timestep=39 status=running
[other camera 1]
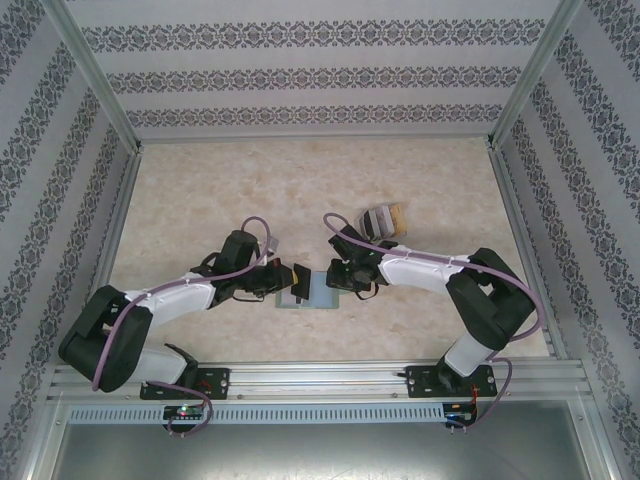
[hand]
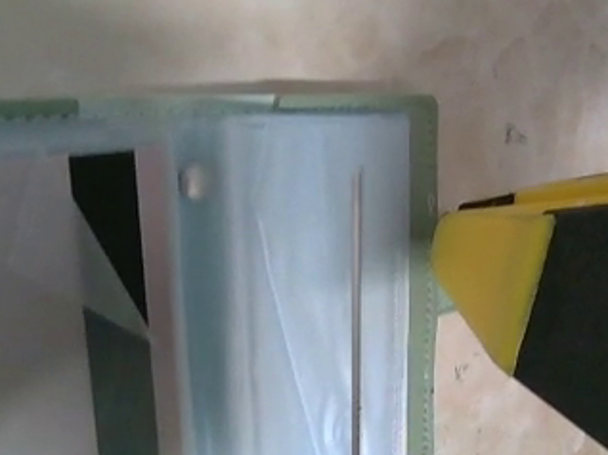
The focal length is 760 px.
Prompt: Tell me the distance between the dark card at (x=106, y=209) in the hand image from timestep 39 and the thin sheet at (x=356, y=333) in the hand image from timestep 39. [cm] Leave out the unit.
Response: 6.8

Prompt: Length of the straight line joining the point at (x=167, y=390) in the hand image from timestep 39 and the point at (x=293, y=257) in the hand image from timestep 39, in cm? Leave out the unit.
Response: 4.0

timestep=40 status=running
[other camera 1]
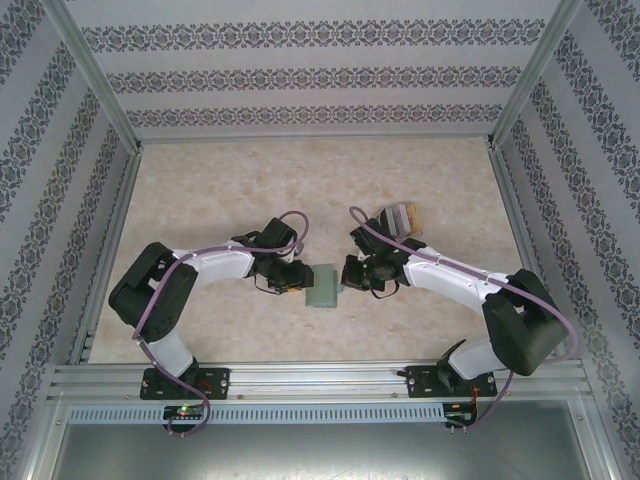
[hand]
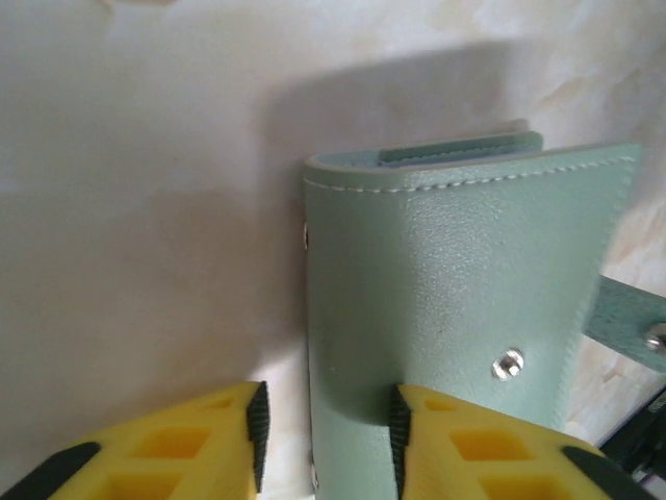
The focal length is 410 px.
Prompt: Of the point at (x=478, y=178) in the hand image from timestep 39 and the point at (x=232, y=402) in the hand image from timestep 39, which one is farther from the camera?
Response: point at (x=478, y=178) in the hand image from timestep 39

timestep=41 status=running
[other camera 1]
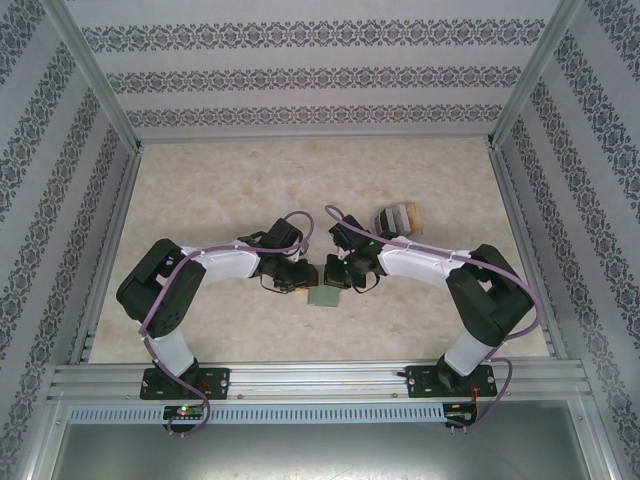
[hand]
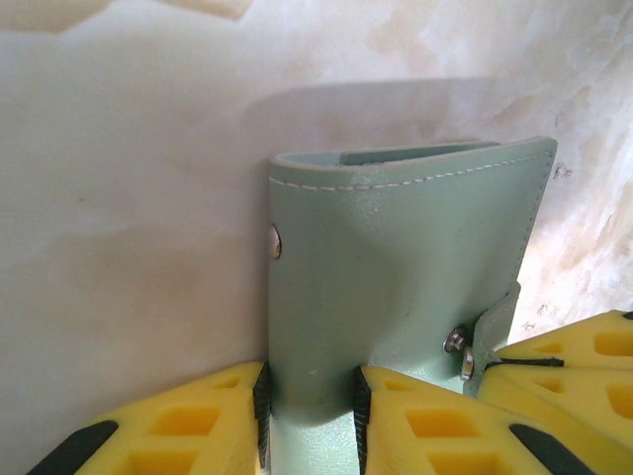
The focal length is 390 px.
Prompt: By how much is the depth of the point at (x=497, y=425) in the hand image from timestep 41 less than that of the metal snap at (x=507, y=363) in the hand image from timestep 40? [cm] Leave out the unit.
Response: 3.9

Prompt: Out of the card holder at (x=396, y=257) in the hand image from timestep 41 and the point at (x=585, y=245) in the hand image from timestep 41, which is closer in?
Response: card holder at (x=396, y=257) in the hand image from timestep 41

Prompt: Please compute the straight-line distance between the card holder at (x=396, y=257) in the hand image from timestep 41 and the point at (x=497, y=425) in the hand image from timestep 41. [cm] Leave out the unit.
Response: 3.4

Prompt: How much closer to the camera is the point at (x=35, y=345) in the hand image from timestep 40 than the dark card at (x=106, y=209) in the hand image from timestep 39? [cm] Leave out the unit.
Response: 6.7

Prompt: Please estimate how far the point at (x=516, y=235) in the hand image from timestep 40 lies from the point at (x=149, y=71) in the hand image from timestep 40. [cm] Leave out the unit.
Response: 7.5

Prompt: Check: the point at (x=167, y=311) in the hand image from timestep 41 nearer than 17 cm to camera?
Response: yes

